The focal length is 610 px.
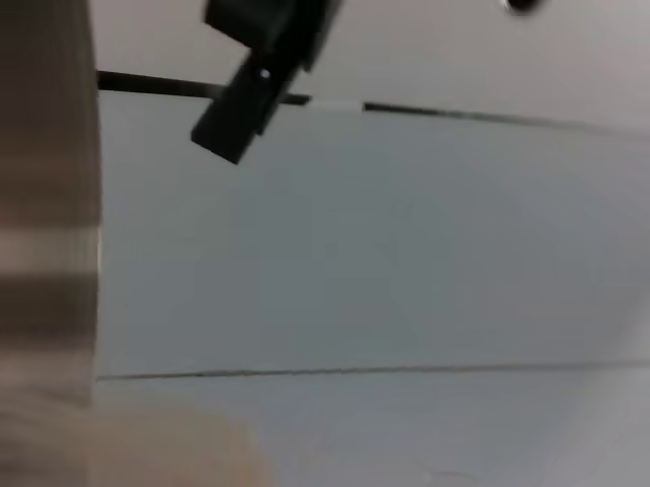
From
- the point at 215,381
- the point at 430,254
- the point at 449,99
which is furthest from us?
the point at 449,99

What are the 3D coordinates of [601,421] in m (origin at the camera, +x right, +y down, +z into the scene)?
(0.248, 0.163, 0.571)

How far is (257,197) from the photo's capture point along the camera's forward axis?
66.8 cm

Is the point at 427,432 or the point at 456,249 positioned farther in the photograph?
the point at 456,249

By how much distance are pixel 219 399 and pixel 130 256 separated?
17.3 centimetres

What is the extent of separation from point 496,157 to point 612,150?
16.6 centimetres

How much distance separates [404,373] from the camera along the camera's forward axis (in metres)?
0.563

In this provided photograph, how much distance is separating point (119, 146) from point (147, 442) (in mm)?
342

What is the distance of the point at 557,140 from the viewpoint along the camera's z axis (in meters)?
0.802

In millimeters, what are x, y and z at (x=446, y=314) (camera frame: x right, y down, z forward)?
(113, 68, 609)

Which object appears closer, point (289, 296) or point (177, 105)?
point (289, 296)

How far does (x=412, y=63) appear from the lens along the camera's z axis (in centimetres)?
75.5

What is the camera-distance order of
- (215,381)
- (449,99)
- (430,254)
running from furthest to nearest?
1. (449,99)
2. (430,254)
3. (215,381)

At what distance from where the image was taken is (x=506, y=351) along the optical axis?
1.947 ft

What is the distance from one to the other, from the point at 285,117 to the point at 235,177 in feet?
0.400

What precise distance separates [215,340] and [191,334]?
0.074ft

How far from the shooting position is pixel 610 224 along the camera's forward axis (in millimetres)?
722

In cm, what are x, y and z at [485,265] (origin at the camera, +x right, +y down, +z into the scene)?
(16.4, 2.2, 65.6)

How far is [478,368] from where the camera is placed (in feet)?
1.905

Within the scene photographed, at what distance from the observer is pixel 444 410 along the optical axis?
0.549m

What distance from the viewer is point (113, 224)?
0.617 m

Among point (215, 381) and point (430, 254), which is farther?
point (430, 254)

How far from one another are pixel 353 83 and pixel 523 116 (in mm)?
226
